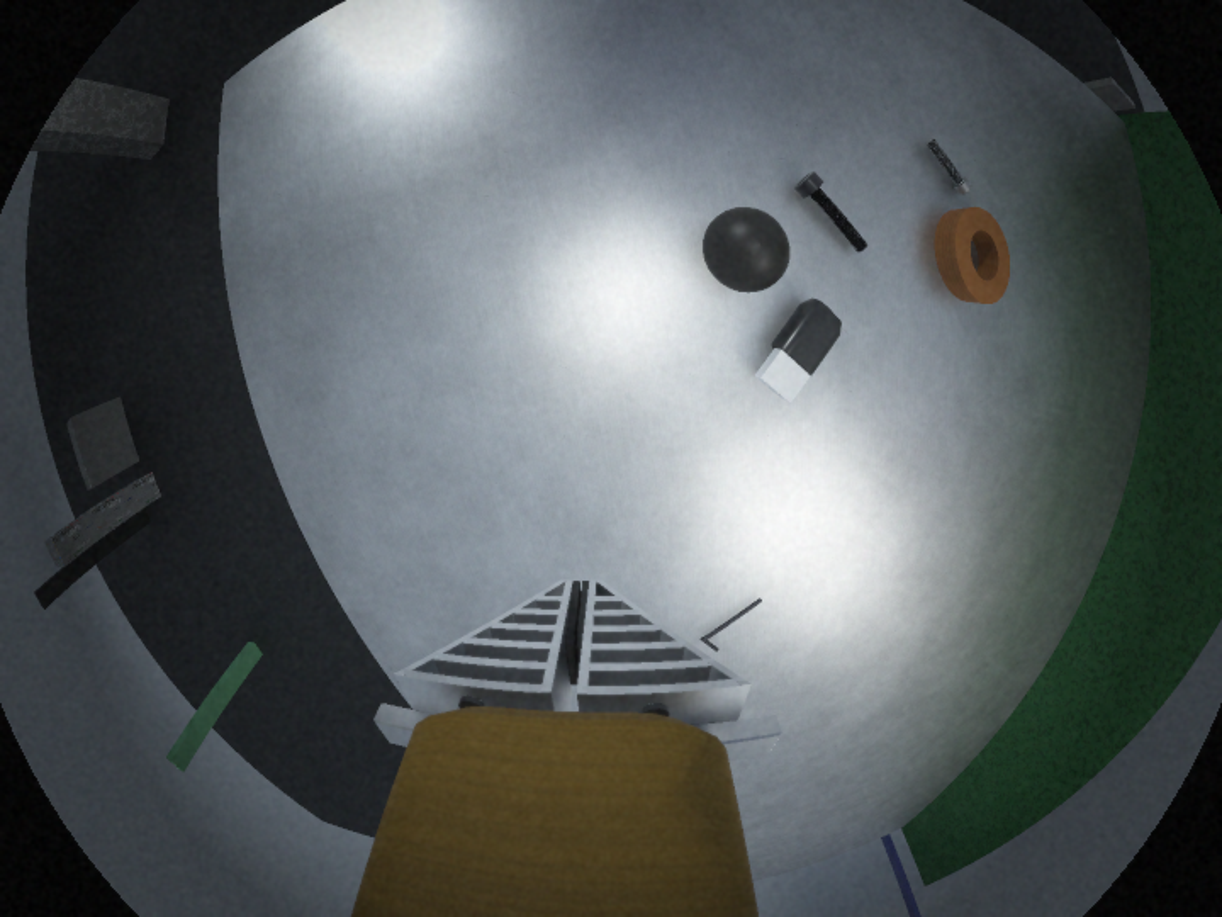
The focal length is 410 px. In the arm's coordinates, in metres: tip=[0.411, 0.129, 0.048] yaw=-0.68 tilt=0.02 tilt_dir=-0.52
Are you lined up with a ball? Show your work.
Ball: at (745, 250)
Spot straight below the gripper: (590, 470)
Gap right in the picture ≈ 0.066 m
Gap up in the picture ≈ 0.109 m
Picture right, in the arm's axes = (cos(yaw), sin(yaw)) = (cos(-0.68), sin(-0.68)) = (0.778, -0.629)
Picture up, in the arm's axes = (-sin(yaw), cos(yaw)) = (0.629, 0.778)
Move = gap right * picture right + gap up * picture up = 0.066 * (0.778, -0.629) + 0.109 * (0.629, 0.778) = (0.120, 0.043) m
Goal = tip + move = (0.411, 0.129) + (0.120, 0.043) = (0.531, 0.172) m
Length of the move = sqrt(0.120^2 + 0.043^2) = 0.127 m
Lined up (within 0.02 m)? 0.127 >= 0.02, so no
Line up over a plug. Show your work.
Plug: at (800, 348)
Spot straight below the gripper: (590, 470)
Gap right in the picture ≈ 0.103 m
Gap up in the picture ≈ 0.068 m
Picture right, in the arm's axes = (cos(yaw), sin(yaw)) = (cos(-0.68), sin(-0.68)) = (0.778, -0.629)
Picture up, in the arm's axes = (-sin(yaw), cos(yaw)) = (0.629, 0.778)
Move = gap right * picture right + gap up * picture up = 0.103 * (0.778, -0.629) + 0.068 * (0.629, 0.778) = (0.123, -0.012) m
Goal = tip + move = (0.411, 0.129) + (0.123, -0.012) = (0.534, 0.117) m
Length of the move = sqrt(0.123^2 + (-0.012)^2) = 0.124 m
Lined up to begin with (within 0.02 m)? 0.124 >= 0.02, so no
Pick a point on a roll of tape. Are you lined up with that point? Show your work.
Roll of tape: at (958, 255)
Spot straight below the gripper: (590, 470)
Gap right in the picture ≈ 0.212 m
Gap up in the picture ≈ 0.134 m
Picture right, in the arm's axes = (cos(yaw), sin(yaw)) = (cos(-0.68), sin(-0.68)) = (0.778, -0.629)
Picture up, in the arm's axes = (-sin(yaw), cos(yaw)) = (0.629, 0.778)
Move = gap right * picture right + gap up * picture up = 0.212 * (0.778, -0.629) + 0.134 * (0.629, 0.778) = (0.249, -0.029) m
Goal = tip + move = (0.411, 0.129) + (0.249, -0.029) = (0.660, 0.100) m
Length of the move = sqrt(0.249^2 + (-0.029)^2) = 0.251 m
Lined up (within 0.02 m)? 0.251 >= 0.02, so no
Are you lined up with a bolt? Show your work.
Bolt: at (829, 209)
Spot straight below the gripper: (590, 470)
Gap right in the picture ≈ 0.123 m
Gap up in the picture ≈ 0.142 m
Picture right, in the arm's axes = (cos(yaw), sin(yaw)) = (cos(-0.68), sin(-0.68)) = (0.778, -0.629)
Picture up, in the arm's axes = (-sin(yaw), cos(yaw)) = (0.629, 0.778)
Move = gap right * picture right + gap up * picture up = 0.123 * (0.778, -0.629) + 0.142 * (0.629, 0.778) = (0.185, 0.033) m
Goal = tip + move = (0.411, 0.129) + (0.185, 0.033) = (0.596, 0.162) m
Length of the move = sqrt(0.185^2 + 0.033^2) = 0.188 m
Lined up (within 0.02 m)? 0.188 >= 0.02, so no
